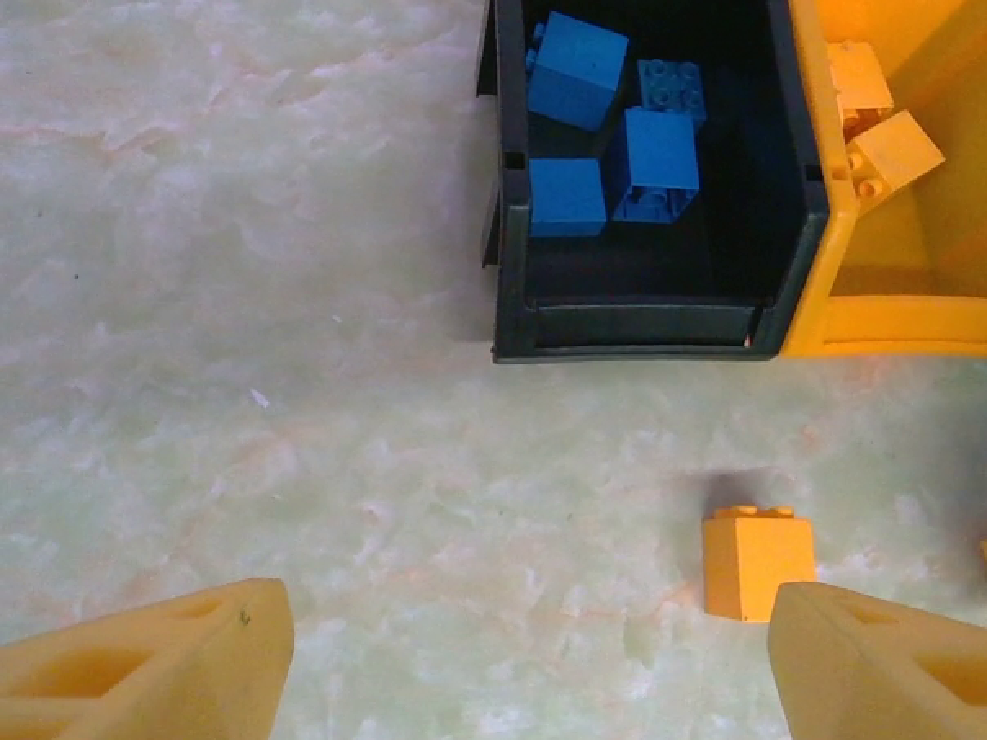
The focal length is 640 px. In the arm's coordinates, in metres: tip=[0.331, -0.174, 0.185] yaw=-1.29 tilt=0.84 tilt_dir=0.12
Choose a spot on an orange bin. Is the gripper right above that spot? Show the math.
Orange bin: at (915, 316)
Where the gripper would land: (455, 575)
Gap right in the image ≈ 0.187 m
Gap up in the image ≈ 0.107 m
Image right, in the arm's axes = (cos(yaw), sin(yaw)) = (cos(-1.29), sin(-1.29)) = (0.277, -0.961)
Image up, in the arm's axes = (-sin(yaw), cos(yaw)) = (0.961, 0.277)
Move = gap right × image right + gap up × image up = 0.187 × (0.277, -0.961) + 0.107 × (0.961, 0.277) = (0.155, -0.150) m
Goal = tip + move = (0.331, -0.174) + (0.155, -0.150) = (0.486, -0.324) m
Distance to move = √(0.155² + (-0.150)²) = 0.216 m
Lined up (within 0.02 m)? 0.216 ≥ 0.02, so no
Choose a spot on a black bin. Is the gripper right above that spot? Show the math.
Black bin: at (510, 226)
Where the gripper would land: (455, 575)
Gap right in the image ≈ 0.009 m
Gap up in the image ≈ 0.113 m
Image right, in the arm's axes = (cos(yaw), sin(yaw)) = (cos(-1.29), sin(-1.29)) = (0.277, -0.961)
Image up, in the arm's axes = (-sin(yaw), cos(yaw)) = (0.961, 0.277)
Move = gap right × image right + gap up × image up = 0.009 × (0.277, -0.961) + 0.113 × (0.961, 0.277) = (0.111, 0.023) m
Goal = tip + move = (0.331, -0.174) + (0.111, 0.023) = (0.442, -0.151) m
Distance to move = √(0.111² + 0.023²) = 0.113 m
Lined up (within 0.02 m)? 0.113 ≥ 0.02, so no
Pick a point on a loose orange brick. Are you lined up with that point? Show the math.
Loose orange brick: at (757, 564)
Where the gripper would land: (455, 575)
Gap right in the image ≈ 0.112 m
Gap up in the image ≈ 0.006 m
Image right, in the arm's axes = (cos(yaw), sin(yaw)) = (cos(-1.29), sin(-1.29)) = (0.277, -0.961)
Image up, in the arm's axes = (-sin(yaw), cos(yaw)) = (0.961, 0.277)
Move = gap right × image right + gap up × image up = 0.112 × (0.277, -0.961) + 0.006 × (0.961, 0.277) = (0.037, -0.106) m
Goal = tip + move = (0.331, -0.174) + (0.037, -0.106) = (0.368, -0.280) m
Distance to move = √(0.037² + (-0.106)²) = 0.112 m
Lined up (within 0.02 m)? 0.112 ≥ 0.02, so no
